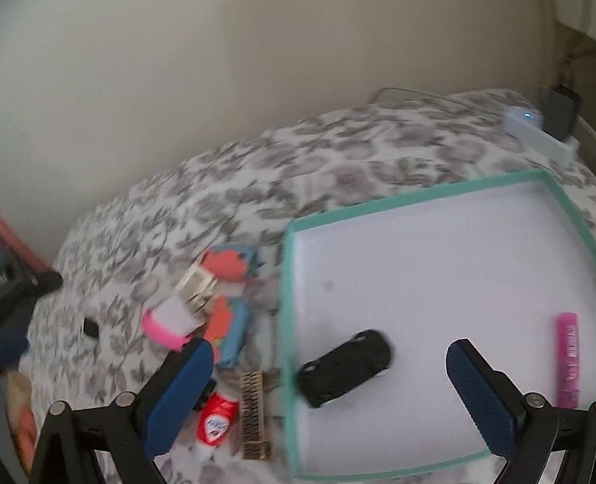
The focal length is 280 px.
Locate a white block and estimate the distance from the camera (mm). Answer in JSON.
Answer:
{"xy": [176, 316], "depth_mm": 253}

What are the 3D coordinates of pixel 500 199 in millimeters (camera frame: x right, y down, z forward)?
(211, -49, 239)

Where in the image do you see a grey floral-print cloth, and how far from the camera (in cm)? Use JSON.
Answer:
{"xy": [368, 155], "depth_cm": 35.5}

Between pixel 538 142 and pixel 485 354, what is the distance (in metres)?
0.293

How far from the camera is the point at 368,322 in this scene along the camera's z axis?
22.1cm

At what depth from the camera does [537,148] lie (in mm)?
257

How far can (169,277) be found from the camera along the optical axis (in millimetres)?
359

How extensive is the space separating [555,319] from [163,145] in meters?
0.733

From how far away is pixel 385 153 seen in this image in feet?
1.138

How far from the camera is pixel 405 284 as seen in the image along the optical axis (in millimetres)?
229

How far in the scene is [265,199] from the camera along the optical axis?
372 millimetres

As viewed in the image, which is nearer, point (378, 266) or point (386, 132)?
point (378, 266)

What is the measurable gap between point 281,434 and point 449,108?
49.0cm

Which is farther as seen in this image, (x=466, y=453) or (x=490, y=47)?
(x=490, y=47)

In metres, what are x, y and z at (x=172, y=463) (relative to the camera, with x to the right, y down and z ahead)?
(-0.136, 0.218, 0.197)

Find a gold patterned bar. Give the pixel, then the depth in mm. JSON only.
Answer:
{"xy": [252, 416], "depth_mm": 195}

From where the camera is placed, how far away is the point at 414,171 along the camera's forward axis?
309mm

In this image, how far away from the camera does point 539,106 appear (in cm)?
37.6

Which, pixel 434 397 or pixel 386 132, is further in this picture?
pixel 386 132

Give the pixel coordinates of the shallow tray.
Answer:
(589, 246)

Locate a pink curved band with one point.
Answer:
[160,334]

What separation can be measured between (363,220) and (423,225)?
6.1 centimetres

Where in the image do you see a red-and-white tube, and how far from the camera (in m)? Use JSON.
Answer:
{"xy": [216, 419], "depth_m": 0.197}
